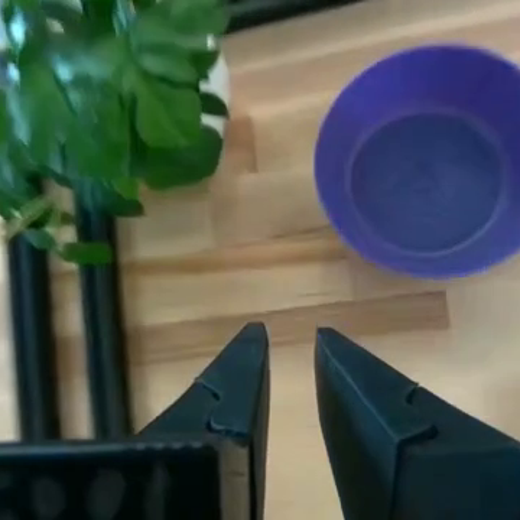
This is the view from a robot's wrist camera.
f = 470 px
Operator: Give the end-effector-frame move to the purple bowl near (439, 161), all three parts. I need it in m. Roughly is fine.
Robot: Right: 0.10 m, up: 0.02 m, forward: 0.18 m
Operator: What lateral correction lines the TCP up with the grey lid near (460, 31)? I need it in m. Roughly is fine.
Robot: Can't see any grey lid
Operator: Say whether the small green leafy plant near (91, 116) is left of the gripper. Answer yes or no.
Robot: Yes
